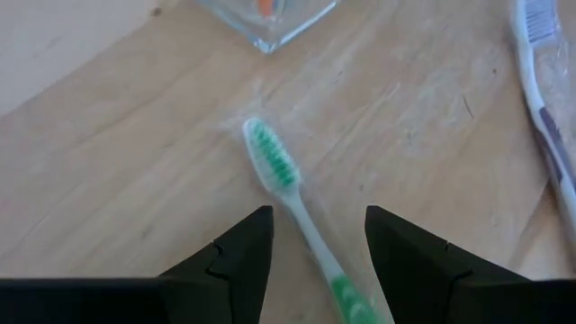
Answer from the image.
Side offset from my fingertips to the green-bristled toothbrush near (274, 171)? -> It comes to 16mm left.
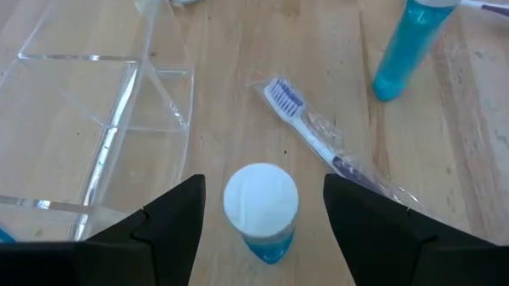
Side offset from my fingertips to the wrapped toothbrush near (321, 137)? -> It comes to 44mm right.
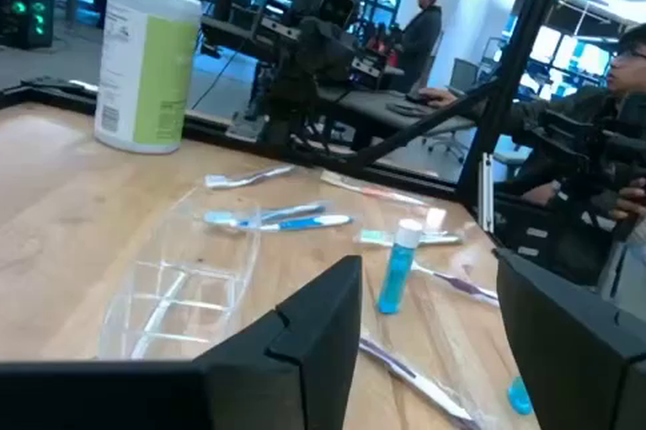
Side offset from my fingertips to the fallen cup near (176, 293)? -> It comes to 186mm left.
